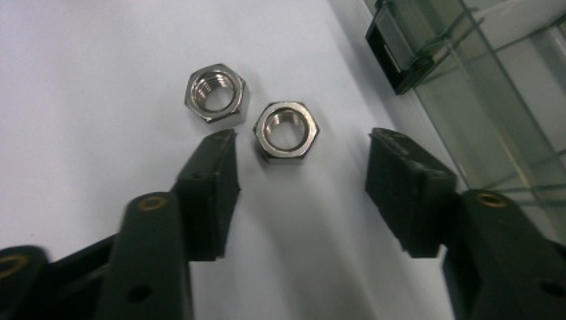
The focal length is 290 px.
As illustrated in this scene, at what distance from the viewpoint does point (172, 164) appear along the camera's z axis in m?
0.111

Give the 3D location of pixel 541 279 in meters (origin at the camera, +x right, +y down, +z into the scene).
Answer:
(0.044, 0.020, 0.049)

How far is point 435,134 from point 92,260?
0.115 metres

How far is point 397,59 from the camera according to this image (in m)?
0.094

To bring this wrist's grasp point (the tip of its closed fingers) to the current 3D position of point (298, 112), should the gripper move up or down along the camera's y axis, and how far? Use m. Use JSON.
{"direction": "up", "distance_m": 0.025}

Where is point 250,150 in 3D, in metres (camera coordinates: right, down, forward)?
(-0.012, -0.004, 0.111)

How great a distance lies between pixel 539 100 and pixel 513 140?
56 millimetres

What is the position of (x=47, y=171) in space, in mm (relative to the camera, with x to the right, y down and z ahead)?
(-91, 4, 112)

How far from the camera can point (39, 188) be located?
111mm

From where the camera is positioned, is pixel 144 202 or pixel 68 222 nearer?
pixel 144 202

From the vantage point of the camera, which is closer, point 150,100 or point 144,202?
point 144,202

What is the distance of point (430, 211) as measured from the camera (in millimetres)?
71

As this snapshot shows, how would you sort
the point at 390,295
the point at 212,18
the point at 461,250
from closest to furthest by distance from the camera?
the point at 461,250
the point at 390,295
the point at 212,18

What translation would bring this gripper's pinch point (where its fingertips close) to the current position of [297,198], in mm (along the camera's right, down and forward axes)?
(-3, 6, -5)

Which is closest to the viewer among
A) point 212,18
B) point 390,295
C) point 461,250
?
point 461,250

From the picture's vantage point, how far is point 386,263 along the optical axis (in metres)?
0.102

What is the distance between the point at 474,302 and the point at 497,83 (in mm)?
52

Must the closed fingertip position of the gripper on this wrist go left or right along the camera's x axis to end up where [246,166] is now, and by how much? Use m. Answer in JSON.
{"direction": "left", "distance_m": 0.022}

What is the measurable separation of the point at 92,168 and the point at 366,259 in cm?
10.8

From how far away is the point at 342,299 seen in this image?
100 mm

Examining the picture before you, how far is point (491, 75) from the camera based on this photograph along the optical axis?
72 mm

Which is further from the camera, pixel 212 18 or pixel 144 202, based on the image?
pixel 212 18

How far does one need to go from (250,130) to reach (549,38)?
4.84 inches

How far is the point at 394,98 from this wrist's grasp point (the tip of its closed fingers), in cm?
4.8

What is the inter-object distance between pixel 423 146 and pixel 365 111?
1.00 inches

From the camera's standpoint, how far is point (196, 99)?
0.342 feet

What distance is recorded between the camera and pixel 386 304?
99 millimetres
